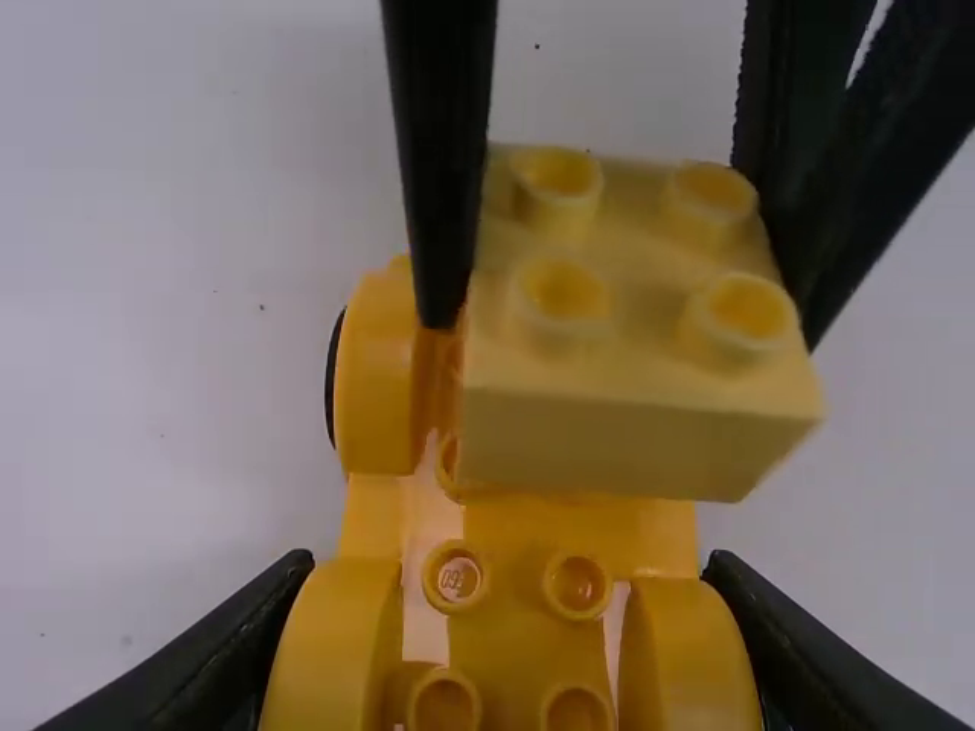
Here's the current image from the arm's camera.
(1) What is the current distance between the fingertips and the yellow block at (634,358)? Tell me briefly.
Solution: The Euclidean distance from the gripper fingertips to the yellow block at (634,358) is 2 inches.
